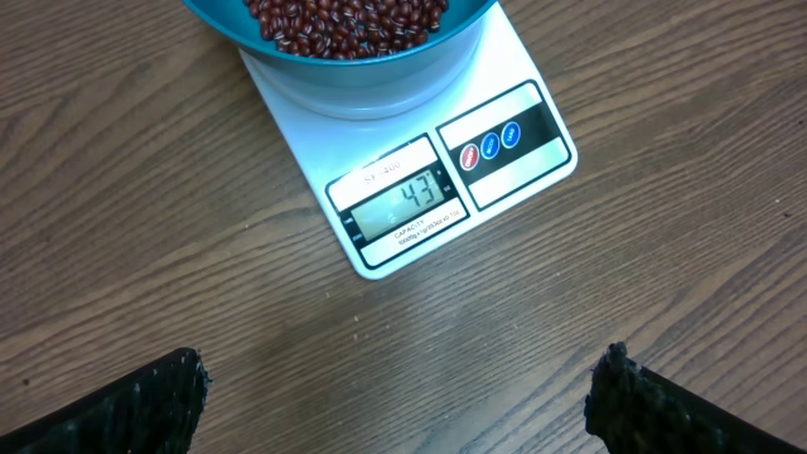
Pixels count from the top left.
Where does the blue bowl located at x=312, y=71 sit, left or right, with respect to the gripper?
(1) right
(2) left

(2)

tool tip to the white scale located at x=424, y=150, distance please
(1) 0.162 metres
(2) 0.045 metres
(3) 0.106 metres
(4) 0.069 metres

(1)

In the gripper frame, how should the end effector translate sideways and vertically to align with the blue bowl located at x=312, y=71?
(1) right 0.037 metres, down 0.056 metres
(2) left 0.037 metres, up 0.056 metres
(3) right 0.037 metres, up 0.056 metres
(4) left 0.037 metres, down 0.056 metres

(2)

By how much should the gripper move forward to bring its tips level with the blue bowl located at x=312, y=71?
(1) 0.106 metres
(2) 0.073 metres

(1)

